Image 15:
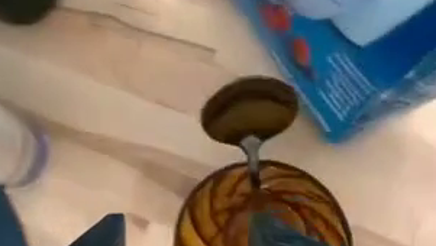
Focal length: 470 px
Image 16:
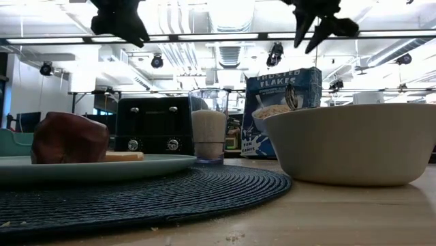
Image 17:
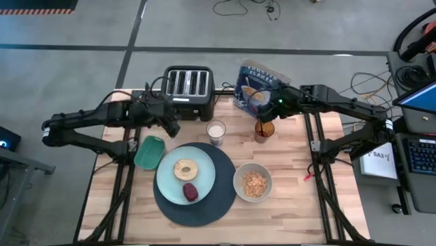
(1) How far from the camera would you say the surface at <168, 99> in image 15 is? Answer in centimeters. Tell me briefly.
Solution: 38.2 centimetres from the camera.
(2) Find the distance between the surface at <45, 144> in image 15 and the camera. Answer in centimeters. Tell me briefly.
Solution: About 38.5 centimetres.
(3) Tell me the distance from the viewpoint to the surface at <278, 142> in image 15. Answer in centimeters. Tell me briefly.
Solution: Its depth is about 36.4 centimetres.
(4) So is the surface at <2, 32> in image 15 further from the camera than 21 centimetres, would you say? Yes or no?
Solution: yes
